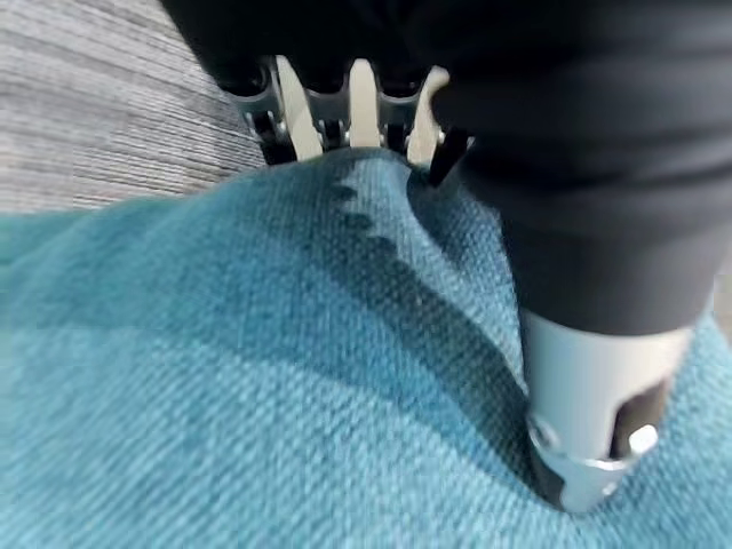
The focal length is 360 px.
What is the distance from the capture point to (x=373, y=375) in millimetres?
88

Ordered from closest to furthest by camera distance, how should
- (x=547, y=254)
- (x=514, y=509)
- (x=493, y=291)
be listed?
(x=547, y=254) → (x=514, y=509) → (x=493, y=291)

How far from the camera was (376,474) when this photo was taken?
0.076 meters

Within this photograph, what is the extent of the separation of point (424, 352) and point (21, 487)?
9.5cm

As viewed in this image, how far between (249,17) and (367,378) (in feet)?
0.266

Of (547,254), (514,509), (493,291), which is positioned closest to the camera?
(547,254)

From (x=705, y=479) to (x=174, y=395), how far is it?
0.124 meters

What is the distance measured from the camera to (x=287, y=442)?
0.262 ft

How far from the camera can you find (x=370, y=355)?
0.091 m

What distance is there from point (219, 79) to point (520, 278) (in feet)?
0.360

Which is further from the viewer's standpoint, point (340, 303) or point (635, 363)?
point (340, 303)

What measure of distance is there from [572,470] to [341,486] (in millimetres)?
48

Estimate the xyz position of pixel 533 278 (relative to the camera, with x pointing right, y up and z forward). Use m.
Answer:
(0.027, 0.003, 0.061)

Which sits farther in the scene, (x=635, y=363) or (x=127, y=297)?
(x=127, y=297)

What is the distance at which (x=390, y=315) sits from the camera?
9.8cm

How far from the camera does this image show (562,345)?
0.063 meters

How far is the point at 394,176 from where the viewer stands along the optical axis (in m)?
0.126

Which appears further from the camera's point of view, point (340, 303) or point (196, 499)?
point (340, 303)

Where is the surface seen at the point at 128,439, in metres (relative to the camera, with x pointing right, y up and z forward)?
(-0.055, -0.032, 0.080)

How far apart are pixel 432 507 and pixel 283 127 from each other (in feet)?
0.460

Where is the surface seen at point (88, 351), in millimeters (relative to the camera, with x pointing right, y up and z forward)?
(-73, -15, 92)

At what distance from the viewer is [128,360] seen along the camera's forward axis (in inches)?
3.51

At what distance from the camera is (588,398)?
0.065 meters
